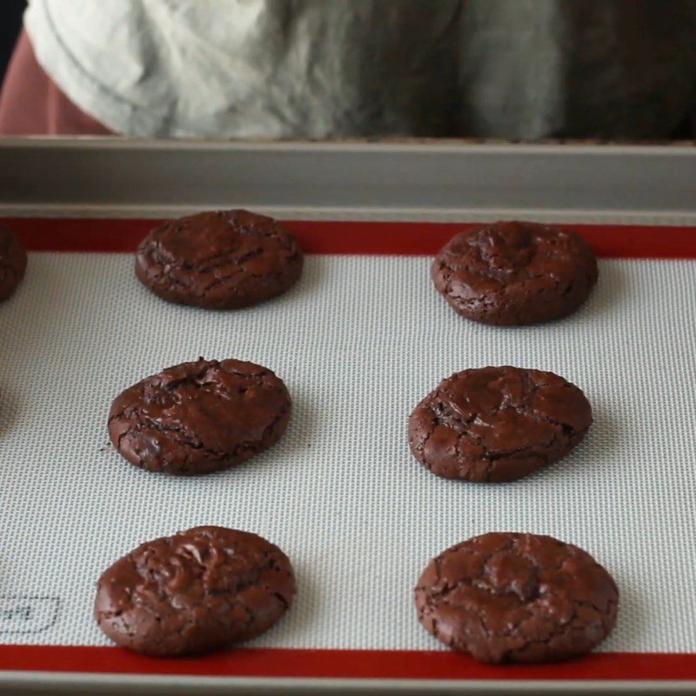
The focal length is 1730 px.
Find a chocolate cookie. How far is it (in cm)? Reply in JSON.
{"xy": [195, 592], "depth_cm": 62.4}
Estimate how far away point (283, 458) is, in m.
0.694
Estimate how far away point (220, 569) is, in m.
0.630
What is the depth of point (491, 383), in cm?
70.2
